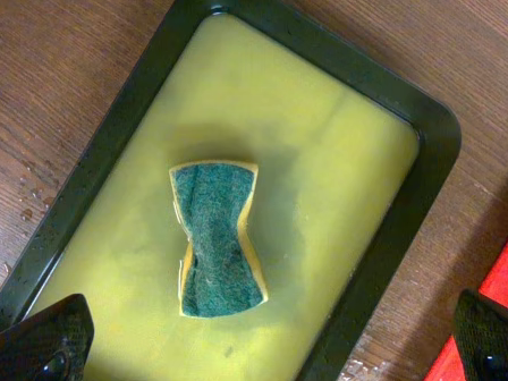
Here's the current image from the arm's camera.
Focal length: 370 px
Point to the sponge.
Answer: [214, 240]
